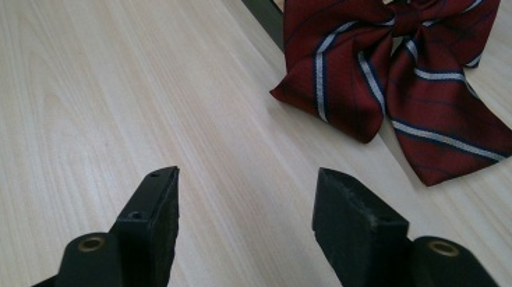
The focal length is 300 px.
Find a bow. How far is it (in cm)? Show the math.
Pixel: (352, 81)
Edge pixels: (271, 92), (473, 92)
Size in pixels = 473 - 271 = 202 px
True size ≈ 11.8 cm
Distance = focal length × true size / size in pixels = 300 × 11.8 / 202 = 17.5 cm
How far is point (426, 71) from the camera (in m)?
0.18
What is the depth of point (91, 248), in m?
0.07
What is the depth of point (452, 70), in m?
0.17
